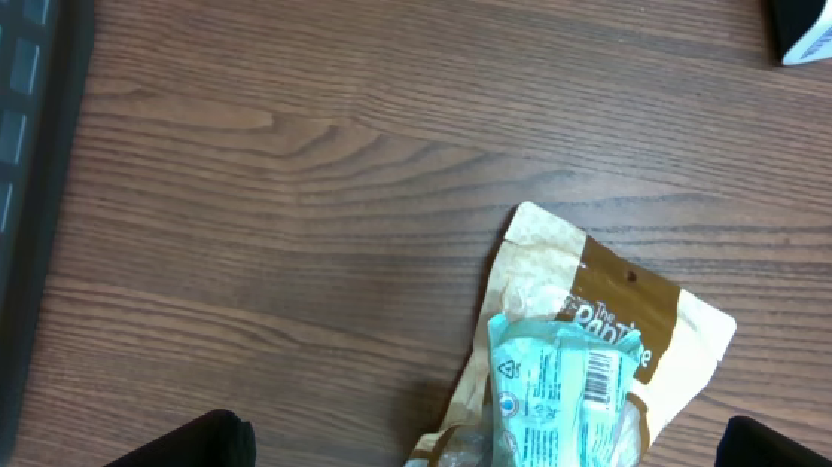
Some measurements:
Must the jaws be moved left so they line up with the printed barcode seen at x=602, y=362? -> no
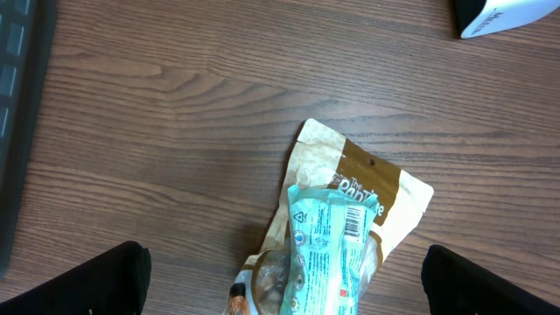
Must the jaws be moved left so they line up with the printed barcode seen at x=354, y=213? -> no
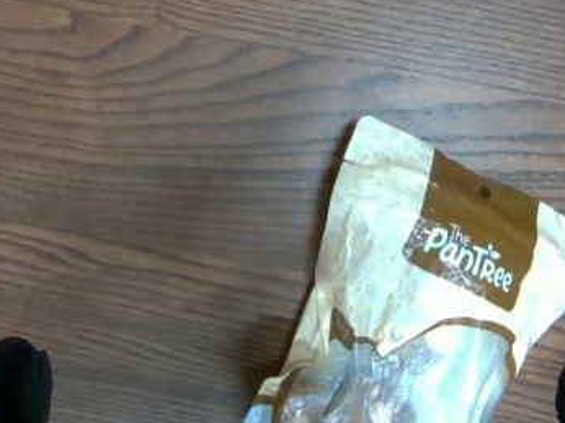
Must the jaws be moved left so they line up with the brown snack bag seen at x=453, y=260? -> no
